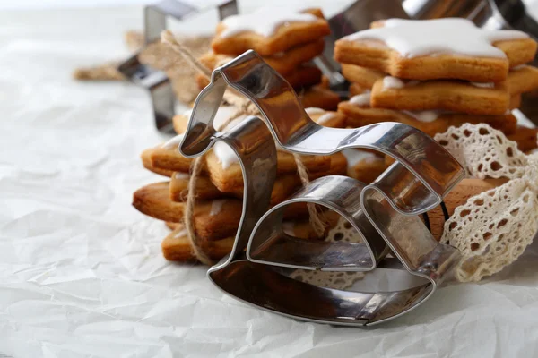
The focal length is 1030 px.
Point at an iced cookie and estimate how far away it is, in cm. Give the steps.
Position in the image: (437, 50)
Edge pixels: (334, 46), (533, 52)
Apparent size = √((533 − 334)² + (52 − 46)²) = 199 px
True size ≈ 6.5 cm
Depth = focal length × true size ÷ apparent size = 1030 × 6.5 ÷ 199 = 33.6 cm
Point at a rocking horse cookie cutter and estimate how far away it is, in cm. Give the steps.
Position in the image: (335, 193)
Edge pixels: (201, 94), (427, 298)
Apparent size = √((427 − 201)² + (298 − 94)²) = 304 px
True size ≈ 8.6 cm
Depth = focal length × true size ÷ apparent size = 1030 × 8.6 ÷ 304 = 29.1 cm
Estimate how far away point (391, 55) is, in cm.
33.6
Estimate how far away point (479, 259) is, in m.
0.303
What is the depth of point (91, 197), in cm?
38.1
